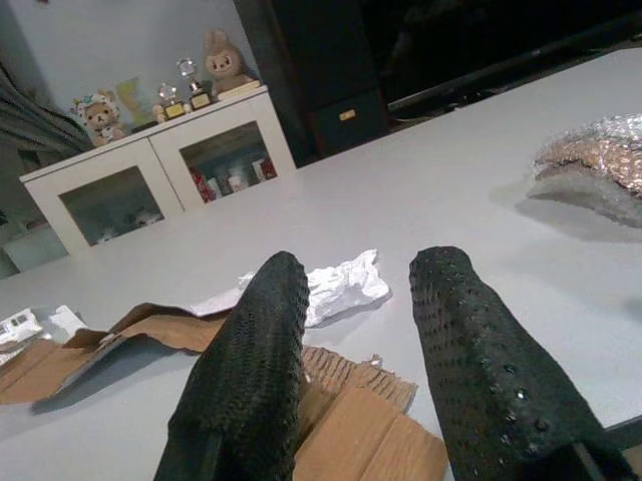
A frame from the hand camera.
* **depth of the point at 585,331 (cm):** 19.6
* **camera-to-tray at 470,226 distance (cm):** not in view
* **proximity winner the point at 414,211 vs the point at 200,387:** point at 200,387
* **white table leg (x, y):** not in frame
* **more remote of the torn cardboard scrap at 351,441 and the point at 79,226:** point at 79,226
